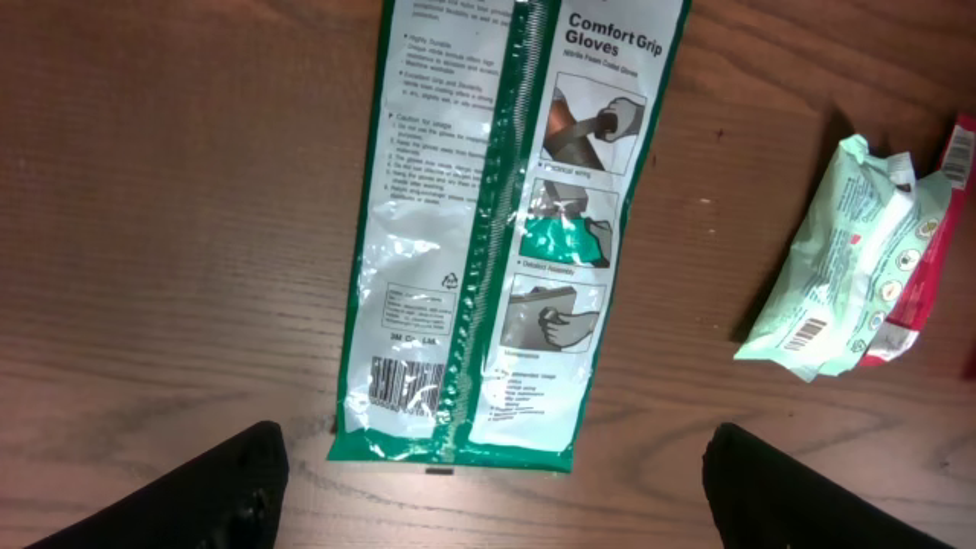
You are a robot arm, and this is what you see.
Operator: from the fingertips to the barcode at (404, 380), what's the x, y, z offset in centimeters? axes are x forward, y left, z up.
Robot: (15.8, 4.4, -2.0)
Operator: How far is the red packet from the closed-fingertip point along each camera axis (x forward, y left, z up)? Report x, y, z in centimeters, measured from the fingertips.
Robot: (19.4, -24.4, 0.4)
